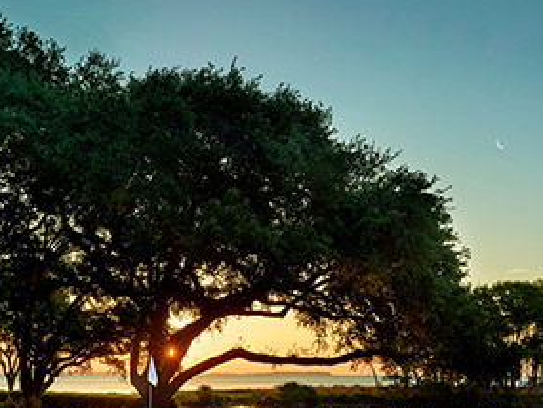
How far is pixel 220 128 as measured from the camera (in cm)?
2187

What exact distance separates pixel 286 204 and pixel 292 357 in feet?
23.2

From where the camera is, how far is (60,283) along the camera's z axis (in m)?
26.3

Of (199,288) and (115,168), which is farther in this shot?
(199,288)

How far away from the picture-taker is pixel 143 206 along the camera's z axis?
21146 mm

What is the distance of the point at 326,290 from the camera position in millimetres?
24024

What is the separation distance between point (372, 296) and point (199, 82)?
872cm

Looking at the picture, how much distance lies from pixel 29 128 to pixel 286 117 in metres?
7.82

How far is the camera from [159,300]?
78.4 feet

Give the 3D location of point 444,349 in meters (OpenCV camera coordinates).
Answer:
(6.21, 5.39, 27.53)

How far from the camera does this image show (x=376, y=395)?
6116 cm

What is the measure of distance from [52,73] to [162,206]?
778 centimetres

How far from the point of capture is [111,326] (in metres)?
30.1

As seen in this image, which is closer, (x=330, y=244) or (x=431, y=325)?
(x=330, y=244)

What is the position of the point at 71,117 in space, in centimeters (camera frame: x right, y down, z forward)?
(-605, -265, 2112)

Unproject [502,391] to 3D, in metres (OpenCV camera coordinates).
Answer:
(18.53, 15.53, 62.26)

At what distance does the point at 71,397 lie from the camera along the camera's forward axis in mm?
47127

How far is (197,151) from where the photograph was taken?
21340 millimetres

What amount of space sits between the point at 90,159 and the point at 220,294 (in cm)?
732

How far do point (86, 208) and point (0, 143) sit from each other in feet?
11.6
